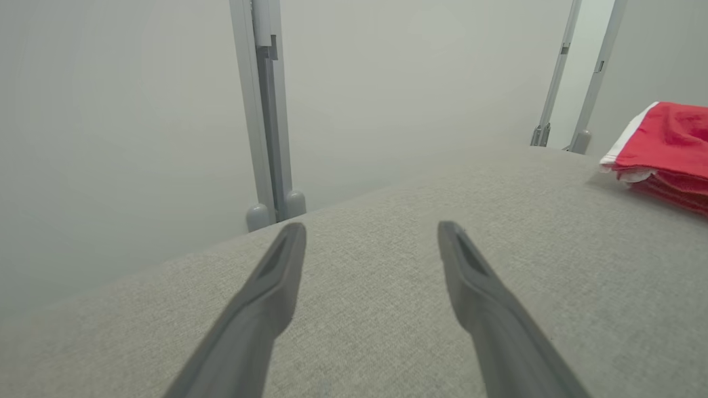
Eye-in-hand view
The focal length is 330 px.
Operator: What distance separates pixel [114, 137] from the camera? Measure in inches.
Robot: About 16.9 in.
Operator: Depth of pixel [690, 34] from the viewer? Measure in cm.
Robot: About 77.3 cm.
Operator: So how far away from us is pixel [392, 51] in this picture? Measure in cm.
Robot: About 64.8 cm.
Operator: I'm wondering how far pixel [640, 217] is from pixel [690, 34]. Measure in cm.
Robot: About 88.2 cm.
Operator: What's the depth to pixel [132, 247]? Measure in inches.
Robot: About 19.2 in.
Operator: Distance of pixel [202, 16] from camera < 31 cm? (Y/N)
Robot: N.
